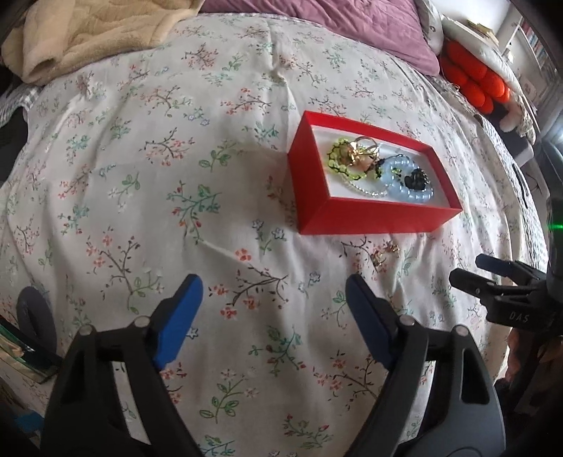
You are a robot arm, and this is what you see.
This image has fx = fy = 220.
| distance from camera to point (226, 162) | 186mm |
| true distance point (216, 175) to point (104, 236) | 114mm |
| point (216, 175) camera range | 179mm |
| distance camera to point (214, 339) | 132mm |
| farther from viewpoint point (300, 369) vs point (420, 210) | point (420, 210) |
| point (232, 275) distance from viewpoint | 152mm |
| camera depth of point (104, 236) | 144mm |
